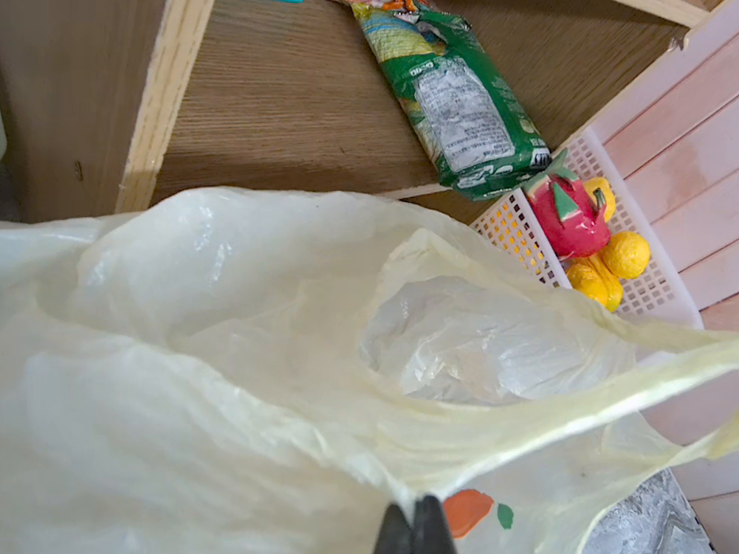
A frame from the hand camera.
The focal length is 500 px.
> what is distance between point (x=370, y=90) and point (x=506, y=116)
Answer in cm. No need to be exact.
A string stretched from point (x=370, y=90) to point (x=506, y=116) would measure 10 cm.
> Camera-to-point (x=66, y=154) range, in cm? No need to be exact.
Along the camera's viewing axis, point (x=66, y=154) is 22 cm out.
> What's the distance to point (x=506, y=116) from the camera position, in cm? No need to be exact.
As far as I can tell, point (x=506, y=116) is 33 cm from the camera.
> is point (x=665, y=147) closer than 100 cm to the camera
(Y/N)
Y
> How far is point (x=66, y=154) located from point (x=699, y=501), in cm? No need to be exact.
Taking depth into account, point (x=66, y=154) and point (x=699, y=501) are 78 cm apart.
